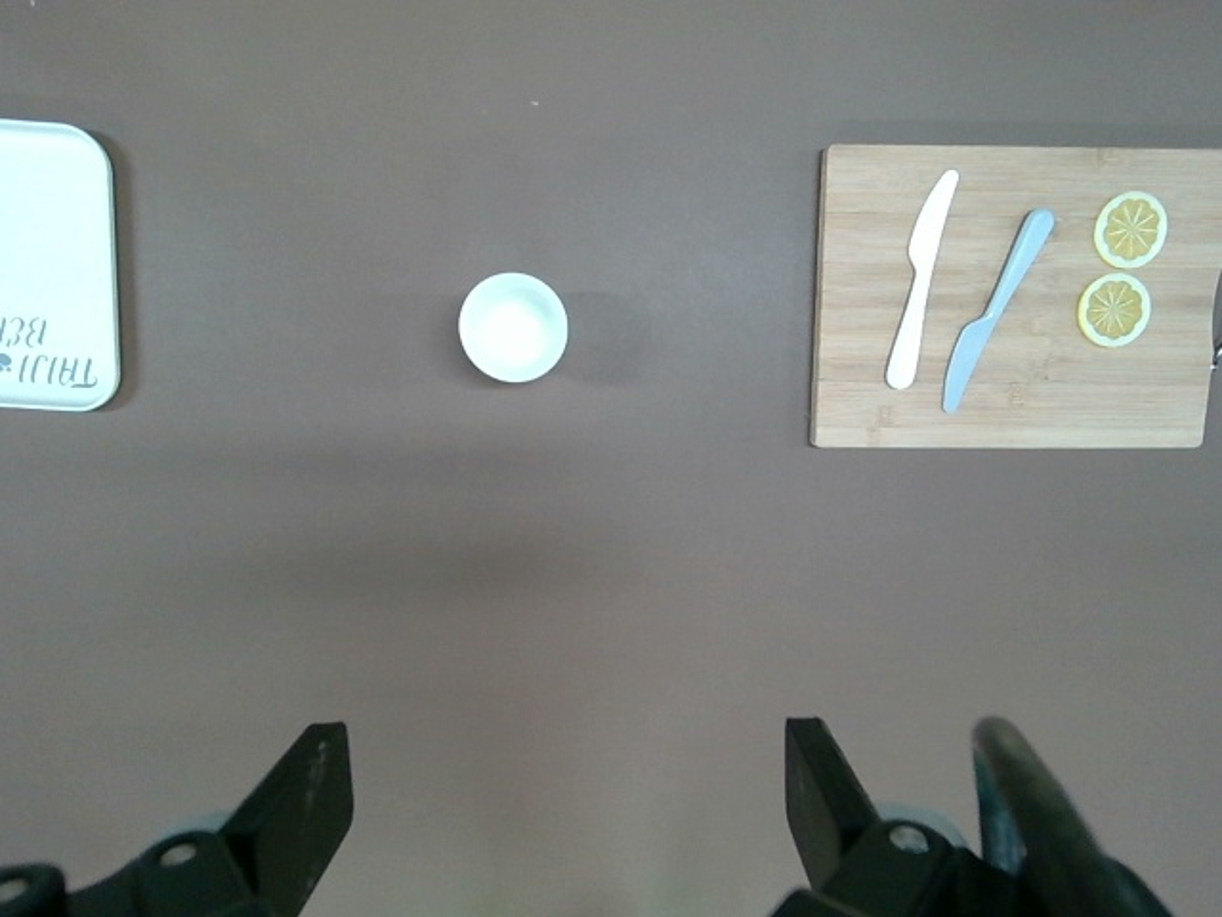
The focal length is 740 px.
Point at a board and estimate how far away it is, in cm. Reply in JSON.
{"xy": [860, 383], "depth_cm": 59.8}
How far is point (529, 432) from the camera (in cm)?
61.1
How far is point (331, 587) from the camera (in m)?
0.627
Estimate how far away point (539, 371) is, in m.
0.525
